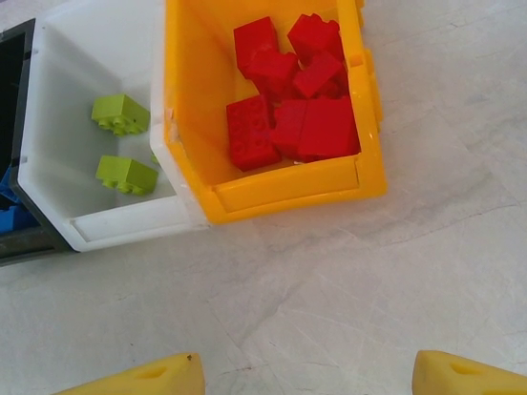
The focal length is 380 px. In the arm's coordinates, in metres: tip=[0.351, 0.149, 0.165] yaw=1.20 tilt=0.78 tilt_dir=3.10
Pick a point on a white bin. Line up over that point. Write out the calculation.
White bin: at (115, 224)
Spot straight below the gripper: (380, 348)
Gap right in the picture ≈ -0.178 m
Gap up in the picture ≈ 0.086 m
Picture right, in the arm's axes = (cos(yaw), sin(yaw)) = (cos(1.20), sin(1.20)) = (0.362, 0.932)
Picture up, in the arm's axes = (-sin(yaw), cos(yaw)) = (-0.932, 0.362)
Move = gap right * picture right + gap up * picture up = -0.178 * (0.362, 0.932) + 0.086 * (-0.932, 0.362) = (-0.145, -0.135) m
Goal = tip + move = (0.351, 0.149) + (-0.145, -0.135) = (0.206, 0.014) m
Length of the move = sqrt((-0.145)^2 + (-0.135)^2) = 0.198 m
Lined up to begin with (within 0.02 m)? 0.198 >= 0.02, so no
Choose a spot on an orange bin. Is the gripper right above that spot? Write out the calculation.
Orange bin: at (286, 196)
Spot straight below the gripper: (380, 348)
Gap right in the picture ≈ -0.048 m
Gap up in the picture ≈ 0.093 m
Picture right, in the arm's axes = (cos(yaw), sin(yaw)) = (cos(1.20), sin(1.20)) = (0.362, 0.932)
Picture up, in the arm's axes = (-sin(yaw), cos(yaw)) = (-0.932, 0.362)
Move = gap right * picture right + gap up * picture up = -0.048 * (0.362, 0.932) + 0.093 * (-0.932, 0.362) = (-0.104, -0.011) m
Goal = tip + move = (0.351, 0.149) + (-0.104, -0.011) = (0.247, 0.138) m
Length of the move = sqrt((-0.104)^2 + (-0.011)^2) = 0.105 m
Lined up (within 0.02 m)? 0.105 >= 0.02, so no
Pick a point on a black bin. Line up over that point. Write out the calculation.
Black bin: at (19, 244)
Spot straight below the gripper: (380, 348)
Gap right in the picture ≈ -0.276 m
Gap up in the picture ≈ 0.079 m
Picture right, in the arm's axes = (cos(yaw), sin(yaw)) = (cos(1.20), sin(1.20)) = (0.362, 0.932)
Picture up, in the arm's axes = (-sin(yaw), cos(yaw)) = (-0.932, 0.362)
Move = gap right * picture right + gap up * picture up = -0.276 * (0.362, 0.932) + 0.079 * (-0.932, 0.362) = (-0.174, -0.229) m
Goal = tip + move = (0.351, 0.149) + (-0.174, -0.229) = (0.177, -0.080) m
Length of the move = sqrt((-0.174)^2 + (-0.229)^2) = 0.288 m
Lined up to begin with (within 0.02 m)? 0.288 >= 0.02, so no
